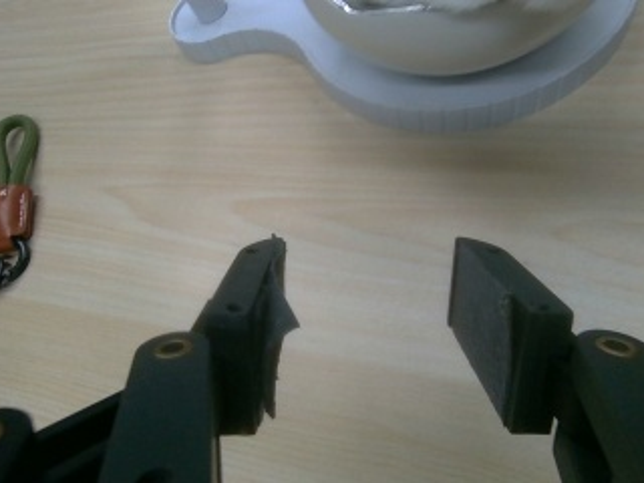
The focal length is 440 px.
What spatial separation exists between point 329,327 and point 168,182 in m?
0.12

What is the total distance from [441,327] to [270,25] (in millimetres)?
188

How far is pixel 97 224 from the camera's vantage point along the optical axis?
0.789 ft

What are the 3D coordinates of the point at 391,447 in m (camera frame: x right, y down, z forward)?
(0.025, 0.074, 0.156)

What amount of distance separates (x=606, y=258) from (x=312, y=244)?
0.12 metres

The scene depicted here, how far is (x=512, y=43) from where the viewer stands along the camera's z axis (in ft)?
0.50

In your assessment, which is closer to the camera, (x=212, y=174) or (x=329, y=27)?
(x=329, y=27)

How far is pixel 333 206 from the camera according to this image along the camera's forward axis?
0.20 metres

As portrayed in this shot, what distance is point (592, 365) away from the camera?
63 millimetres

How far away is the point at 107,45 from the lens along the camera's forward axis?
306mm

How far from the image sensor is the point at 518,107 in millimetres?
188

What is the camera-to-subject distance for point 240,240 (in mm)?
210

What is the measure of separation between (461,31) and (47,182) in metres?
0.25

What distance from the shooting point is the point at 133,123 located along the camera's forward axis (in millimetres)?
266

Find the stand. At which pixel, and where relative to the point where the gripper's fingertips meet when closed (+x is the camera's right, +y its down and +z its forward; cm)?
(427, 95), offset (3.7, -7.2, 8.4)

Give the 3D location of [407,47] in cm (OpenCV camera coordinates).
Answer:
(3.1, -7.1, 15.8)

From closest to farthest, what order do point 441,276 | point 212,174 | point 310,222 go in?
point 441,276 < point 310,222 < point 212,174

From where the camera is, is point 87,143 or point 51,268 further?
point 87,143
